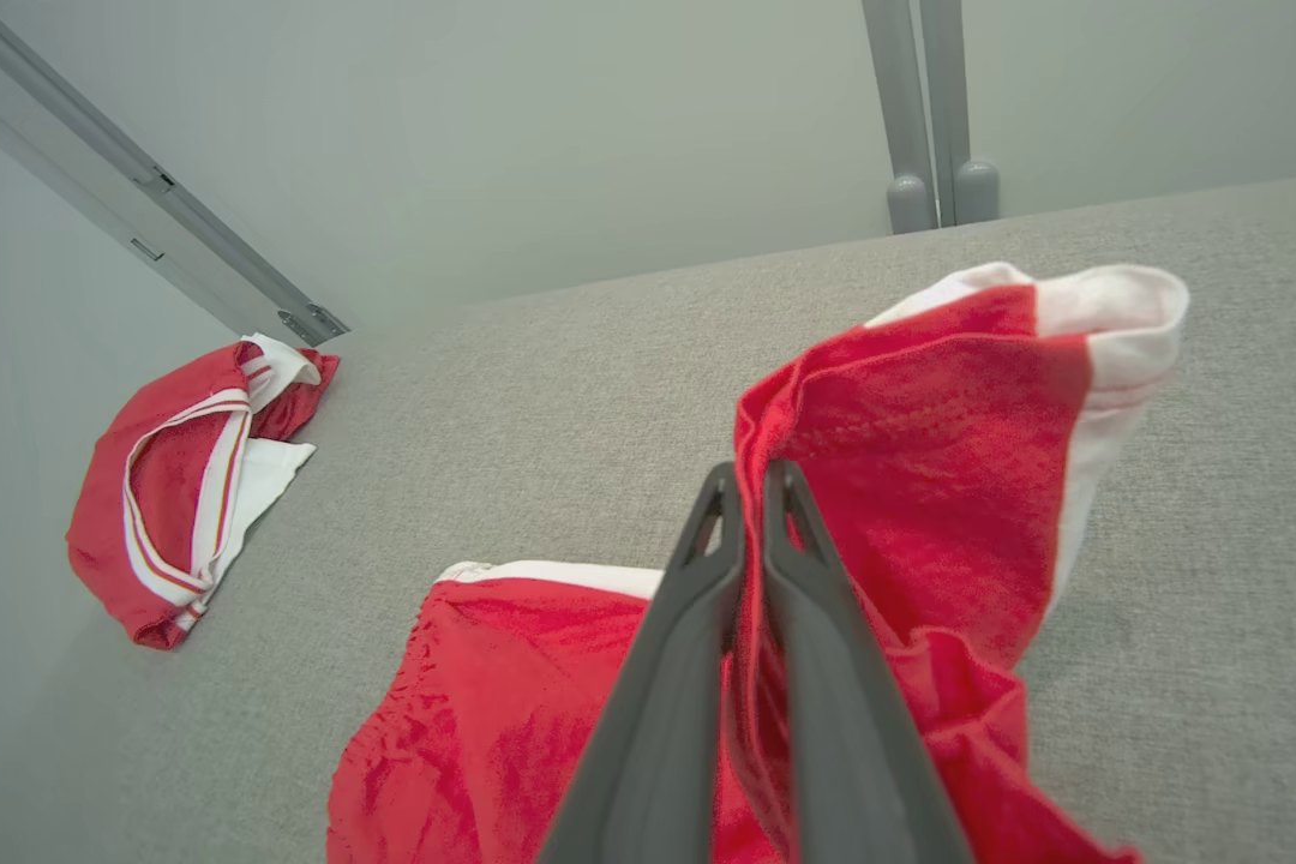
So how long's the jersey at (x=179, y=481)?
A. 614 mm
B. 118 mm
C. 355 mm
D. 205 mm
D

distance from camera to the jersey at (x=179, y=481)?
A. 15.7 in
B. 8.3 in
A

